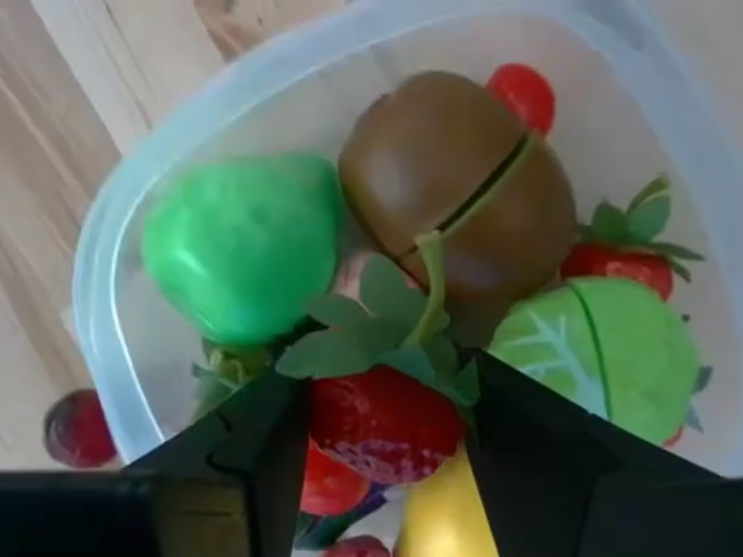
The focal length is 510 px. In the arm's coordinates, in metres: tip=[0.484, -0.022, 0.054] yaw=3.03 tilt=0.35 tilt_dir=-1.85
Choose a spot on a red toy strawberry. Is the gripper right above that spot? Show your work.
Red toy strawberry: pixel (394, 388)
Where the gripper would land: (394, 374)
Offset right in the picture ≈ -0.003 m
Offset up in the picture ≈ 0.001 m
Picture right, in the arm's axes = (cos(yaw), sin(yaw)) = (cos(3.03), sin(3.03)) = (-0.994, 0.111)
Picture up, in the arm's axes = (-sin(yaw), cos(yaw)) = (-0.111, -0.994)
Move = offset right × picture right + offset up × picture up = -0.003 × (-0.994, 0.111) + 0.001 × (-0.111, -0.994) = (0.003, -0.001) m
Goal = tip + move = (0.484, -0.022) + (0.003, -0.001) = (0.487, -0.023) m
Length of the move = √(0.003² + (-0.001)²) = 0.003 m
Lined up (within 0.02 m)? 0.003 < 0.02, so yes
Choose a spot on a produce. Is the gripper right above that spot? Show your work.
Produce: pixel (241, 227)
Where the gripper would land: (394, 374)
Offset right in the picture ≈ -0.034 m
Offset up in the picture ≈ 0.032 m
Picture right, in the arm's axes = (cos(yaw), sin(yaw)) = (cos(3.03), sin(3.03)) = (-0.994, 0.111)
Picture up, in the arm's axes = (-sin(yaw), cos(yaw)) = (-0.111, -0.994)
Move = offset right × picture right + offset up × picture up = -0.034 × (-0.994, 0.111) + 0.032 × (-0.111, -0.994) = (0.030, -0.036) m
Goal = tip + move = (0.484, -0.022) + (0.030, -0.036) = (0.514, -0.058) m
Length of the move = √(0.030² + (-0.036)²) = 0.047 m
Lined up (within 0.02 m)? 0.047 ≥ 0.02, so no
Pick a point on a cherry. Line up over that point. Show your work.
Cherry: pixel (78, 435)
Where the gripper would land: (394, 374)
Offset right in the picture ≈ -0.088 m
Offset up in the picture ≈ -0.025 m
Picture right, in the arm's axes = (cos(yaw), sin(yaw)) = (cos(3.03), sin(3.03)) = (-0.994, 0.111)
Picture up, in the arm's axes = (-sin(yaw), cos(yaw)) = (-0.111, -0.994)
Move = offset right × picture right + offset up × picture up = -0.088 × (-0.994, 0.111) + (-0.025) × (-0.111, -0.994) = (0.090, 0.015) m
Goal = tip + move = (0.484, -0.022) + (0.090, 0.015) = (0.574, -0.007) m
Length of the move = √(0.090² + 0.015²) = 0.091 m
Lined up before moving (within 0.02 m)? 0.091 ≥ 0.02, so no
